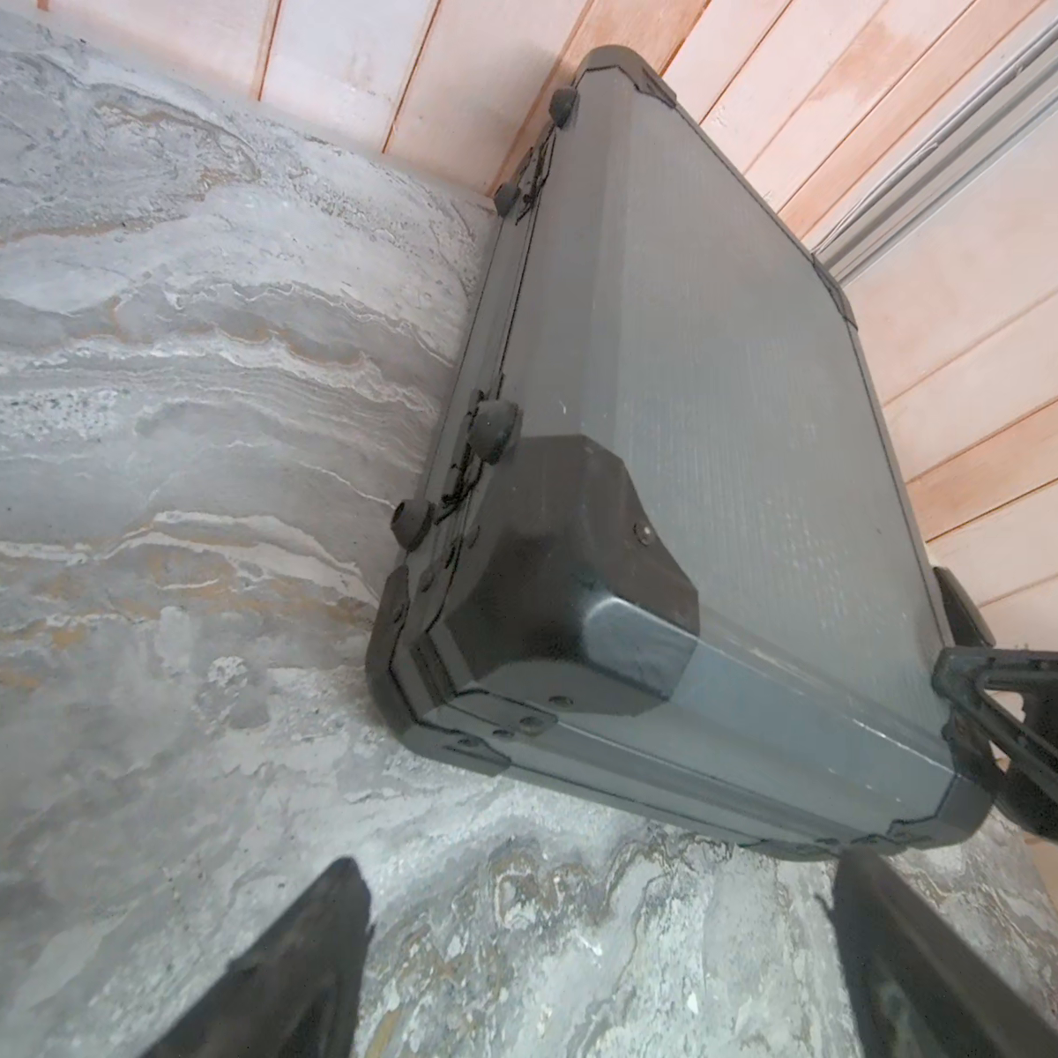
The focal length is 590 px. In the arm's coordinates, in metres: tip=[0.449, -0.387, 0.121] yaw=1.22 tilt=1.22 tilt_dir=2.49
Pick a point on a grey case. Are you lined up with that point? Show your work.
Grey case: pixel (661, 633)
Where the gripper would land if it went straight down: (371, 931)
Gap right in the image ≈ 0.015 m
Gap up in the image ≈ 0.045 m
Image right, in the arm's axes = (cos(yaw), sin(yaw)) = (cos(1.22), sin(1.22)) = (0.344, 0.939)
Image up, in the arm's axes = (-sin(yaw), cos(yaw)) = (-0.939, 0.344)
Move = gap right · image right + gap up · image up = 0.015 · (0.344, 0.939) + 0.045 · (-0.939, 0.344) = (-0.037, 0.030) m
New position = tip + move = (0.449, -0.387) + (-0.037, 0.030) = (0.412, -0.357) m
Length of the move = √((-0.037)² + 0.030²) = 0.048 m
Lined up (within 0.02 m)? 0.048 ≥ 0.02, so no
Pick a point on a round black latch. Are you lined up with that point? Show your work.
Round black latch: pixel (497, 413)
Where the gripper would land if it went straight down: (371, 931)
Gap right in the image ≈ -0.023 m (measured parallel to the ground, though from here the point appears right of the landing spot)
Gap up in the image ≈ 0.098 m
Image right, in the arm's axes = (cos(yaw), sin(yaw)) = (cos(1.22), sin(1.22)) = (0.344, 0.939)
Image up, in the arm's axes = (-sin(yaw), cos(yaw)) = (-0.939, 0.344)
Move = gap right · image right + gap up · image up = -0.023 · (0.344, 0.939) + 0.098 · (-0.939, 0.344) = (-0.100, 0.012) m
New position = tip + move = (0.449, -0.387) + (-0.100, 0.012) = (0.349, -0.375) m
Length of the move = √((-0.100)² + 0.012²) = 0.101 m
Lined up (within 0.02 m)? 0.101 ≥ 0.02, so no
